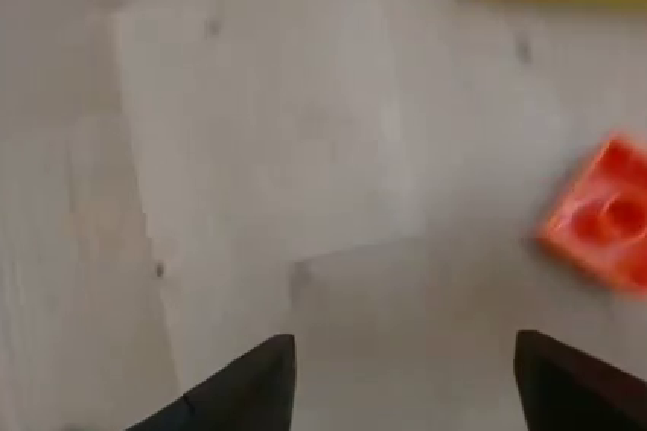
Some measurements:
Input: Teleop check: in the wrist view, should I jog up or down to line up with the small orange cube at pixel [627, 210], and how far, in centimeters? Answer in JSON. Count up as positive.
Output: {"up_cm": 2.5}
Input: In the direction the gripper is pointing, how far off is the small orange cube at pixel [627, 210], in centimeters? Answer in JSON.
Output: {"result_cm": 3.0}
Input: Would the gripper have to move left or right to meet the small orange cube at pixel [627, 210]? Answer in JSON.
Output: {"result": "right"}
